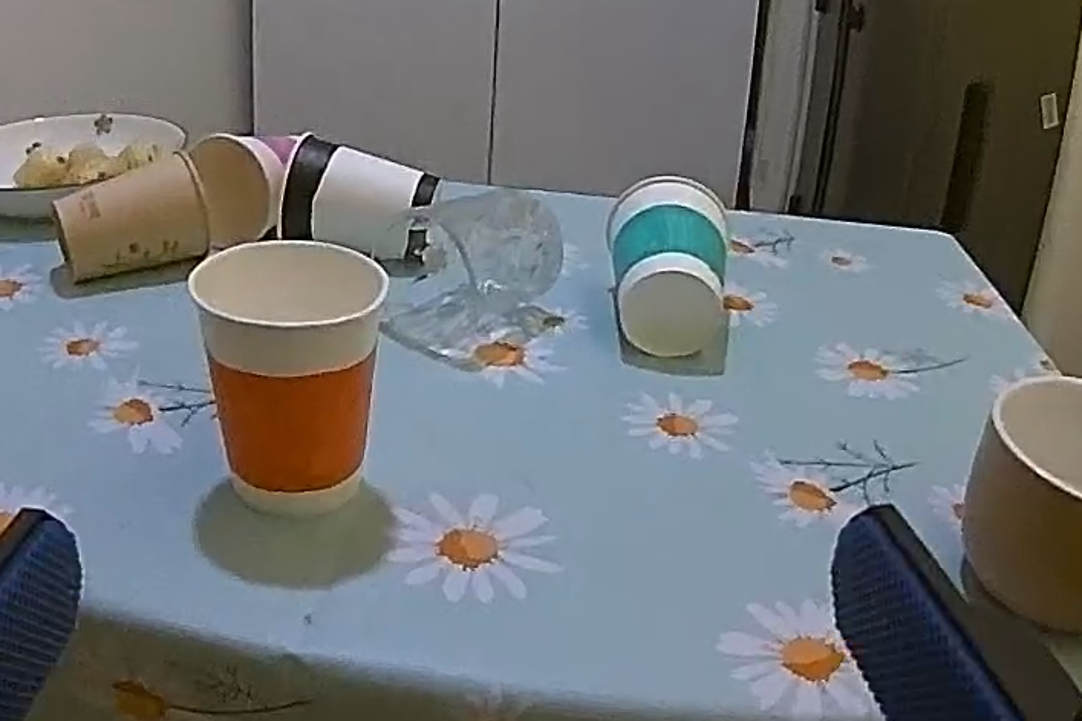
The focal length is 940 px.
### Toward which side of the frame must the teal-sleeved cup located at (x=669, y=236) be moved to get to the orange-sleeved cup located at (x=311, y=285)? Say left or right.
left

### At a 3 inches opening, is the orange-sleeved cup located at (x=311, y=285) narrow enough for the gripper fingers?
Yes

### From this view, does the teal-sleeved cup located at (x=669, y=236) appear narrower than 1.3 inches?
No

